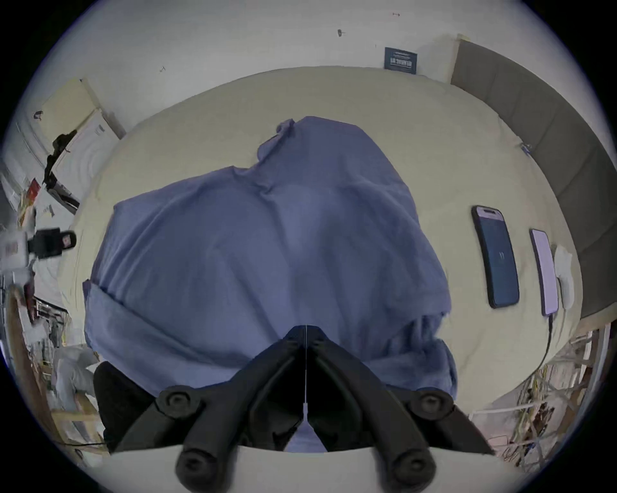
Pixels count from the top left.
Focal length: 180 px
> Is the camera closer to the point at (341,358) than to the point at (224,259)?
Yes
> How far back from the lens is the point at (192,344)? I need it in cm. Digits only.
17.2
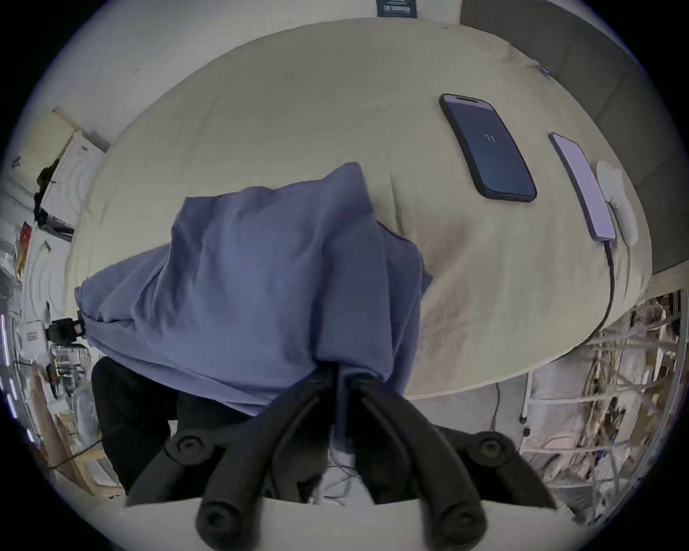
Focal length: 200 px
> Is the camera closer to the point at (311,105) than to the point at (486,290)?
No
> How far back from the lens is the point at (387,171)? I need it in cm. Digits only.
15.4
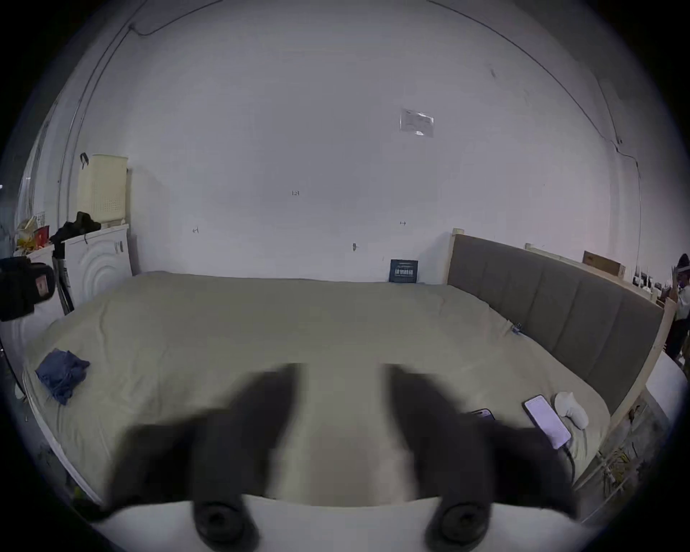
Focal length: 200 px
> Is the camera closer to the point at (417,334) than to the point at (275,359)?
No
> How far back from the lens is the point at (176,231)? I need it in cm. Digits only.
100.9
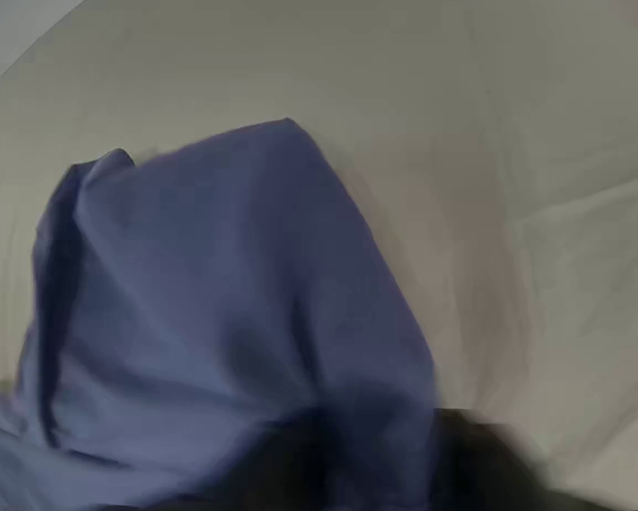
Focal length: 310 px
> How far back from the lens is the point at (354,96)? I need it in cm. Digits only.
14.3
